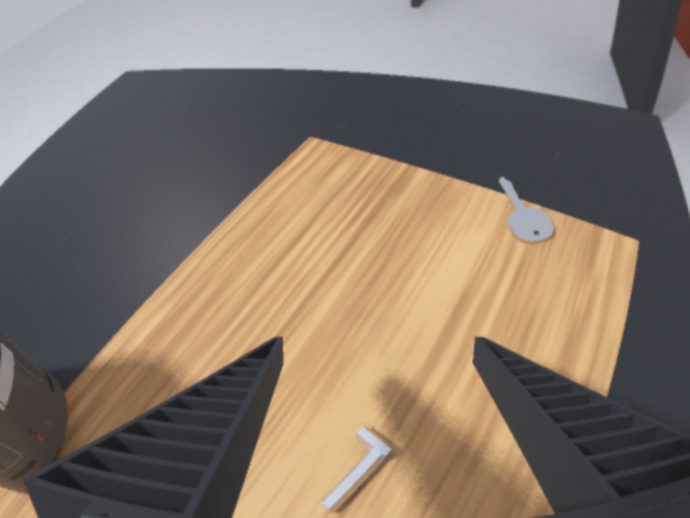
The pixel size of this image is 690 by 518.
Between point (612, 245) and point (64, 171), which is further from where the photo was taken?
point (64, 171)

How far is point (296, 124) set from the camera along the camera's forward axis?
1.115 feet

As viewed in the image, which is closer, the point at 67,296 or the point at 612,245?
the point at 612,245

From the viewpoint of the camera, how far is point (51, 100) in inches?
79.86

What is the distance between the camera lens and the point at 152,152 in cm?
34.3

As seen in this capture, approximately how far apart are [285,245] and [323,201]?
4.1 cm

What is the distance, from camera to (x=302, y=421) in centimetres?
19.0

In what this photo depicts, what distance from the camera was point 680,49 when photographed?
166.8 cm

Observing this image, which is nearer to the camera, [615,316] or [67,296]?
[615,316]

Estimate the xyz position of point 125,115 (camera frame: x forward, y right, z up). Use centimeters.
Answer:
(39.6, -22.1, 14.1)

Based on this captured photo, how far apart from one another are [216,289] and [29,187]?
0.259 meters

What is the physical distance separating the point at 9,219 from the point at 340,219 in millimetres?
297

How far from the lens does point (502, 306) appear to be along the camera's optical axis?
214 millimetres

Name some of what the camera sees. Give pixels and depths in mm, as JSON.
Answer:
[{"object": "hex key", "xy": [359, 470], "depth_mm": 167}]

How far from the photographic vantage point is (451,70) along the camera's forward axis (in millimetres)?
1608

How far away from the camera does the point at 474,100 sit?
33.6cm

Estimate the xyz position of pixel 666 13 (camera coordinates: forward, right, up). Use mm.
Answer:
(919, 942, 692)

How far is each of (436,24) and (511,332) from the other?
211.5 cm
